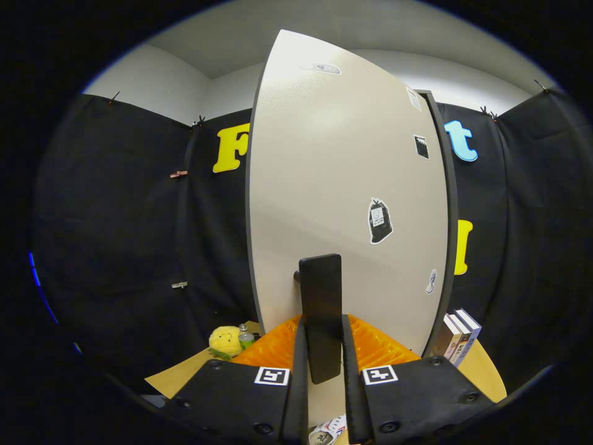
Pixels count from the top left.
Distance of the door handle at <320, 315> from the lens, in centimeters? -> about 12.6 centimeters
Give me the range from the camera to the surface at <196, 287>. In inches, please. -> about 37.4 inches
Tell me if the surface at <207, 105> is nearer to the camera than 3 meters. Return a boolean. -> true
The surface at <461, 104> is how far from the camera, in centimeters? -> about 65.6 centimeters
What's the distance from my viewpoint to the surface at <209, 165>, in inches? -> about 38.3 inches
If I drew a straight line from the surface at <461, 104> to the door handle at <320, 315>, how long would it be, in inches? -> about 52.8 inches
